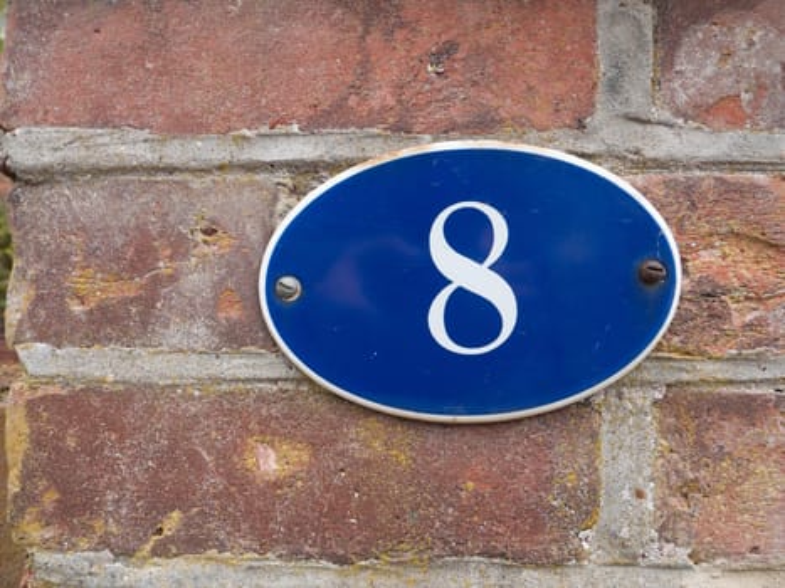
What is the distance between the weathered brick seen at (293, 479) and the blue oval sign seen at (471, 283), measured point to point in millimetres?
Answer:
approx 101 mm
Tell me the distance from the viewpoint to the blue oval sign seen at (471, 283). (in millimetres)
Answer:
427 mm, roughly.
distance camera the weathered brick seen at (293, 479)
(in millimetres)
Answer:
Maybe 441 mm.
Is distance camera to point (347, 262) smaller than 1000 mm?
Answer:
yes
How far away does point (133, 205) sit from the point where this was shot in millimetres?
Answer:
Around 443 mm.
